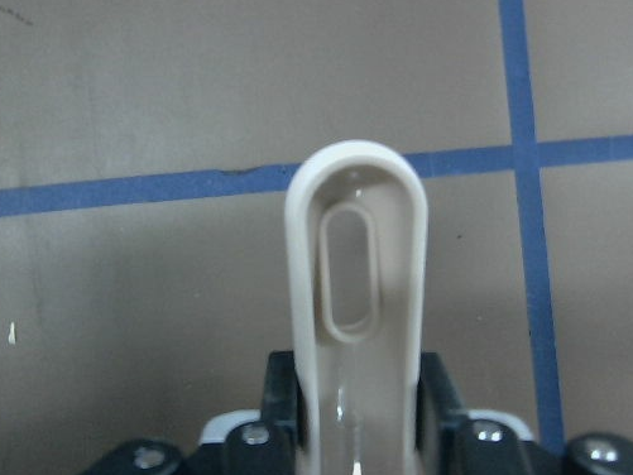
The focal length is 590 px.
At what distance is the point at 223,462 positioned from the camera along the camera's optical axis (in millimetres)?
101

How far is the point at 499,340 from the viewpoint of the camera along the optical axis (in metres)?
0.227

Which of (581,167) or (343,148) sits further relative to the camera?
(581,167)

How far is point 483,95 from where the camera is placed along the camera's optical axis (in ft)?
0.745

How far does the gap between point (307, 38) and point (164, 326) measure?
0.397 feet

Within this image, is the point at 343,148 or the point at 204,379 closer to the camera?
the point at 343,148

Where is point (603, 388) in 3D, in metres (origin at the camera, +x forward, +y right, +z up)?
(0.229, 0.111, -0.059)

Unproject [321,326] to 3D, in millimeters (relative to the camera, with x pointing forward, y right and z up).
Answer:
(159, 1, -24)

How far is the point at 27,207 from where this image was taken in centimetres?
21.8

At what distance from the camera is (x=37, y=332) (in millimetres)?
218

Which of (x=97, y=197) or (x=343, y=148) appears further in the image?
(x=97, y=197)

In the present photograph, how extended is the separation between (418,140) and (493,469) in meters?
0.150

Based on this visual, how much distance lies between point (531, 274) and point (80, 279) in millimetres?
171

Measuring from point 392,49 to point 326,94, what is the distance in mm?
30

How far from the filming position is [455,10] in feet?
0.743

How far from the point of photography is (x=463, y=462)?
10.1 cm

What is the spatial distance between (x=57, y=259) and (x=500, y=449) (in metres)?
0.174

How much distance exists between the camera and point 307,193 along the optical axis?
133mm

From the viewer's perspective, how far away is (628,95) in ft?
0.755

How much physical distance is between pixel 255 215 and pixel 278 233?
0.036 ft

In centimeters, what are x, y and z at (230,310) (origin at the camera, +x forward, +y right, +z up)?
(22.2, -3.2, -2.7)
